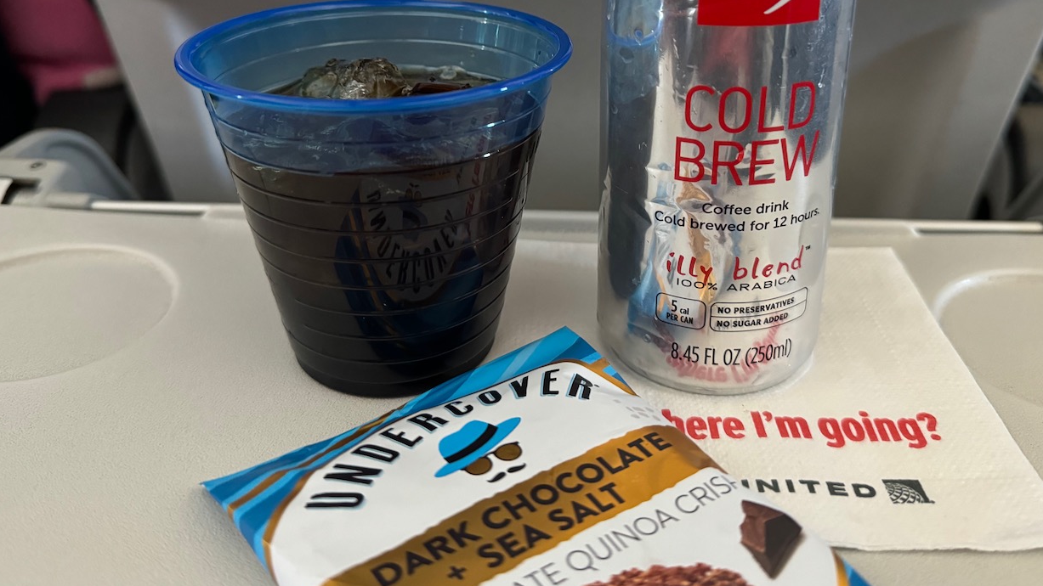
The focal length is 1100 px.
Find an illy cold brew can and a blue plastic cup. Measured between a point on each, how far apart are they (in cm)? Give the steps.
Illy cold brew can: pixel (726, 53), depth ≈ 22.8 cm
Blue plastic cup: pixel (382, 176), depth ≈ 23.5 cm
Difference across the image ≈ 7.6 cm
Depth difference = 23.5 − 22.8 = 0.7 cm
Straight-line distance = √(difference across the image² + depth difference²) = √(7.6² + 0.7²) = 7.6 cm
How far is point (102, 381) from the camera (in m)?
0.269
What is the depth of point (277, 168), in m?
0.239
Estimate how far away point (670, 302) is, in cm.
25.2
